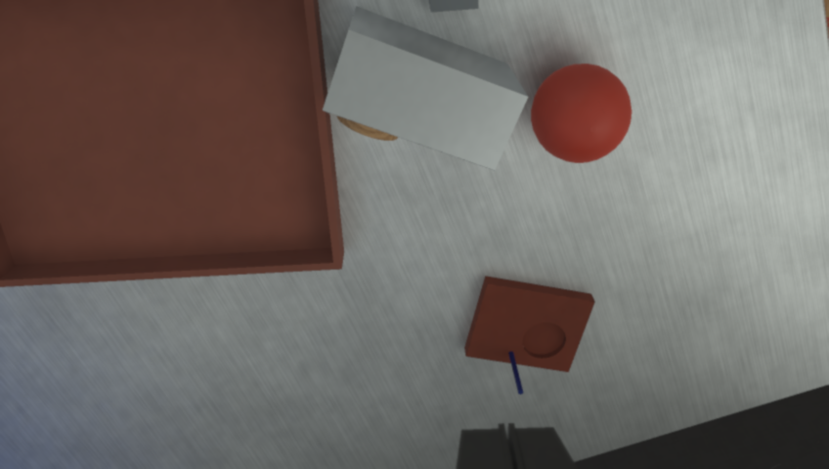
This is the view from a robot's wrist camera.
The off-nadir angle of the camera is 27°.
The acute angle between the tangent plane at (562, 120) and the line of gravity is 54°.
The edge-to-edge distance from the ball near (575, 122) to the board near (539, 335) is 12.2 cm.
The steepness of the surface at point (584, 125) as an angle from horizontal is 10°.
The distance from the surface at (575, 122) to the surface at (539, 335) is 21.2 cm.
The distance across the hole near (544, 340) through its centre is 3.6 cm.
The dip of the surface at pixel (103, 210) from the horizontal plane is 0°.
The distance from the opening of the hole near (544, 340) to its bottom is 0.6 cm.
